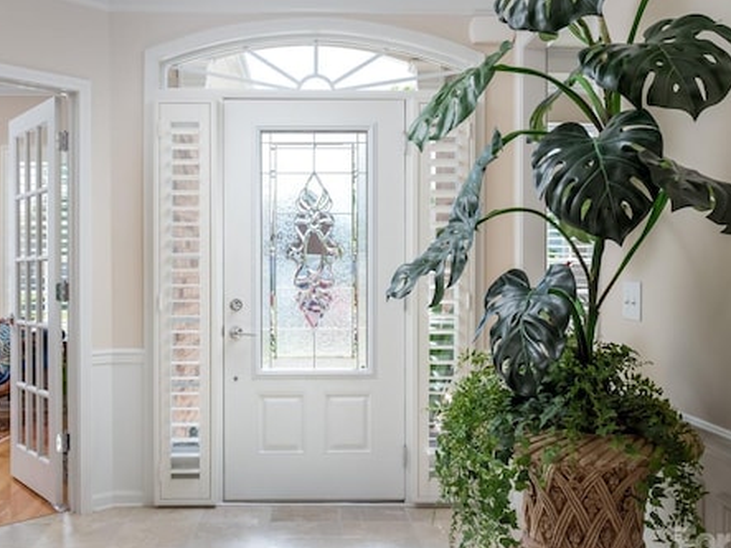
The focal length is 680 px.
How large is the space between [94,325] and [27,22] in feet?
4.76

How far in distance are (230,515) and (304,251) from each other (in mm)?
1343

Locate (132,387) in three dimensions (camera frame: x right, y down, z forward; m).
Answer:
(-1.16, 0.56, 3.33)

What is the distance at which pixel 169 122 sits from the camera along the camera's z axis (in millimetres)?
3278

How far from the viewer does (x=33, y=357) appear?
3.49 metres

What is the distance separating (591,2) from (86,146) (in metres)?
2.51

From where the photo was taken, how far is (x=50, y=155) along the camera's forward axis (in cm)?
329

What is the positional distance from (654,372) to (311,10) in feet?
7.70

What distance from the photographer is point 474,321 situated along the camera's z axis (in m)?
3.46

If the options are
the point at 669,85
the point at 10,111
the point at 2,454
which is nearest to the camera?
the point at 669,85

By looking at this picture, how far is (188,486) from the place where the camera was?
3340mm

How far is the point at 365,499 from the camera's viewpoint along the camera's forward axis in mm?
3480

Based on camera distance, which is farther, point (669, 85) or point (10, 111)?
point (10, 111)

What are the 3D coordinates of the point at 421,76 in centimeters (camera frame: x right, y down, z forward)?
(28, -101, 351)

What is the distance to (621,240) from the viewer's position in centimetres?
135

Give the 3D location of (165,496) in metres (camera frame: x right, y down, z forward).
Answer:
(-0.99, 1.10, 3.32)

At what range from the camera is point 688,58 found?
1.45m

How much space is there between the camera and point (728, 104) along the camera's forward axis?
1.71 meters

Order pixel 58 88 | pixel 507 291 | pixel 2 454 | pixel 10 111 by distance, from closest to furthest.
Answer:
pixel 507 291 < pixel 58 88 < pixel 2 454 < pixel 10 111

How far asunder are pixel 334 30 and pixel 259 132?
0.63 metres

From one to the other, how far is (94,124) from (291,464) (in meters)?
1.96

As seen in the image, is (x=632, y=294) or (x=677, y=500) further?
(x=632, y=294)

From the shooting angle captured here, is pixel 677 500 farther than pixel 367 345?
No
